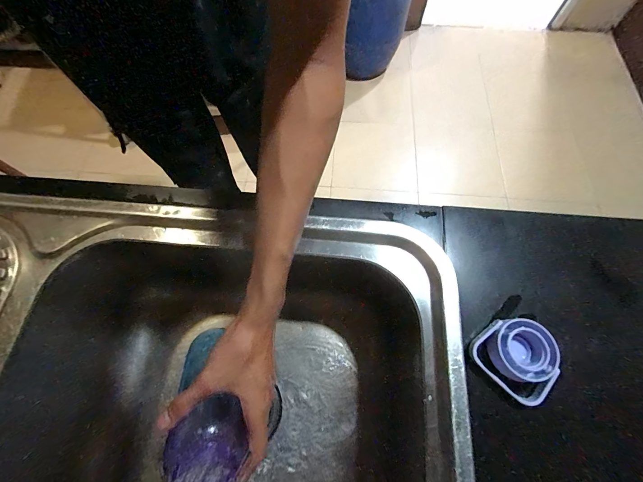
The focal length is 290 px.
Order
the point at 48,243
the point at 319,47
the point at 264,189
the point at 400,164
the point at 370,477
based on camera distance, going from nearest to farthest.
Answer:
the point at 319,47, the point at 264,189, the point at 48,243, the point at 370,477, the point at 400,164

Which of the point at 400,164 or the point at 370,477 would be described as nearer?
the point at 370,477

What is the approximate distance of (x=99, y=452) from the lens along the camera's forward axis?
39.5 cm

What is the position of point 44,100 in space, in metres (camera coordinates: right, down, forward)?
(-1.534, -0.780, 1.617)

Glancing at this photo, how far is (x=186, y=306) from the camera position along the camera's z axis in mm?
512

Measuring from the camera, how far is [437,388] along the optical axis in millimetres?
306

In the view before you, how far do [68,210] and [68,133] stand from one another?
1749 mm

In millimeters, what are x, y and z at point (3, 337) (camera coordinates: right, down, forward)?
(-358, 108, 329)

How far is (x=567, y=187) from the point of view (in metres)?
1.45

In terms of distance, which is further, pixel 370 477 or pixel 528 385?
pixel 370 477

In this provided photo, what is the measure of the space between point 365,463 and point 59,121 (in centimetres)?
218.2

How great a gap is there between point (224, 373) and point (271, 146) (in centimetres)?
22.8

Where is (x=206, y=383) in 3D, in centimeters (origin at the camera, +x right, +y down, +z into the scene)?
(-11.3, 14.0, 28.7)

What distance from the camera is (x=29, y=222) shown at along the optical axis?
15.00 inches

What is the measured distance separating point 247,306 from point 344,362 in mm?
256

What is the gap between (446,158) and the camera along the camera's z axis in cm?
180.1

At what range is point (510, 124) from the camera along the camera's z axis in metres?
1.58

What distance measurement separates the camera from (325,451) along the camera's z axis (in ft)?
1.45

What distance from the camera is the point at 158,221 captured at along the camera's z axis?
15.31 inches

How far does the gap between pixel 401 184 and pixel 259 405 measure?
1.37 m

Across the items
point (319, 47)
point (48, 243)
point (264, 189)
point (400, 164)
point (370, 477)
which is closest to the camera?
point (319, 47)

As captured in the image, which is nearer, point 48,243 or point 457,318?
point 457,318

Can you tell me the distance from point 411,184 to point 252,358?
135.9cm
